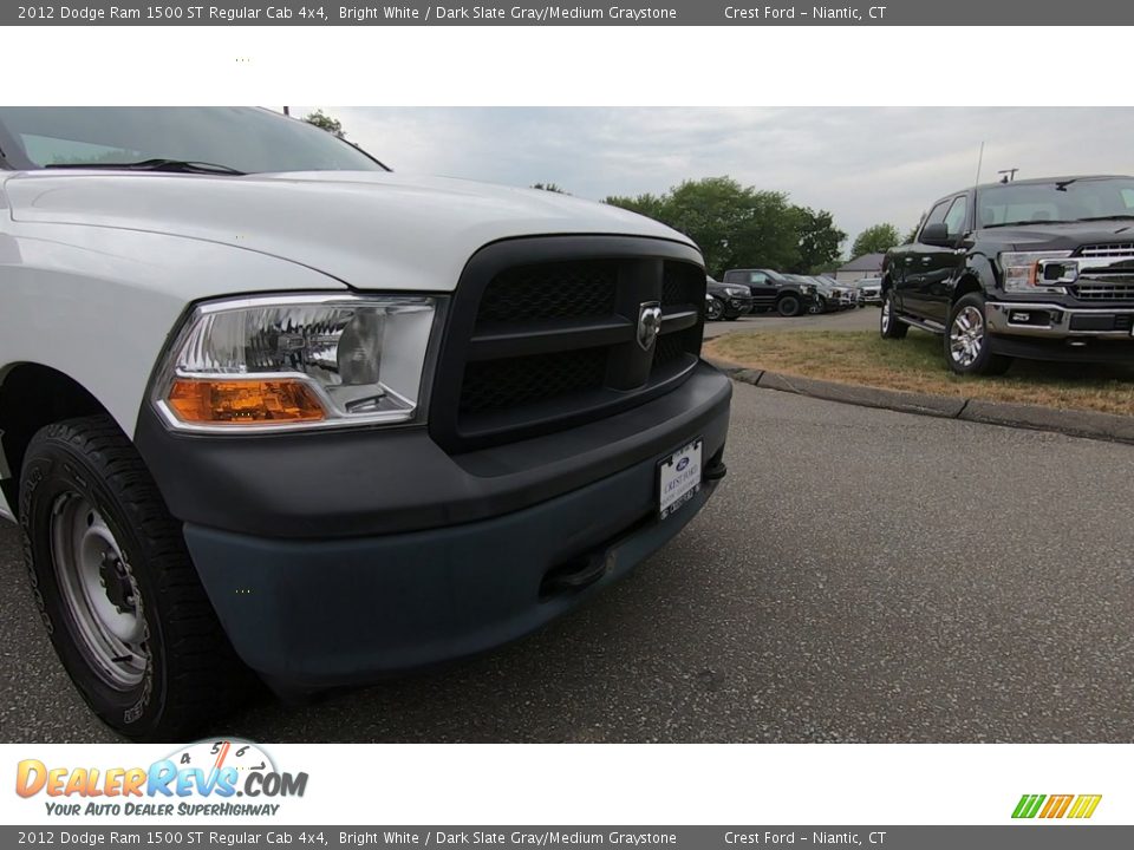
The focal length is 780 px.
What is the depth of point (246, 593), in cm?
141.5
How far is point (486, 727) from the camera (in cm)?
188.7
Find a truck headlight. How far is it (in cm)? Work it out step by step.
Position in the image: (295, 364)
Edges: (156, 380), (428, 345)
Apparent span = √((428 - 156)² + (380 - 345)²) = 274 px
Real span ≈ 51.6 cm
Depth = focal length · real span / apparent span = 780 · 51.6 / 274 = 146.9 cm
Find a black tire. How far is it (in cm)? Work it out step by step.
Position in the image: (136, 576)
Edges: (51, 425), (188, 734)
Apparent span = √((188 - 51)² + (734 - 425)²) = 338 px
Real span ≈ 71.2 cm
Depth = focal length · real span / apparent span = 780 · 71.2 / 338 = 164.3 cm
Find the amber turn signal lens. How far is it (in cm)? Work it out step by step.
Position in the image: (243, 401)
Edges: (169, 400), (321, 405)
Apparent span = √((321 - 169)² + (405 - 400)²) = 152 px
Real span ≈ 28.3 cm
Depth = focal length · real span / apparent span = 780 · 28.3 / 152 = 145.2 cm
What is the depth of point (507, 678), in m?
2.063
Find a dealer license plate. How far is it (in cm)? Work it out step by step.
Position in the image: (679, 478)
Edges: (663, 518), (698, 437)
Apparent span = √((698 - 663)² + (518 - 437)²) = 88 px
Real span ≈ 23.2 cm
Depth = focal length · real span / apparent span = 780 · 23.2 / 88 = 205.6 cm
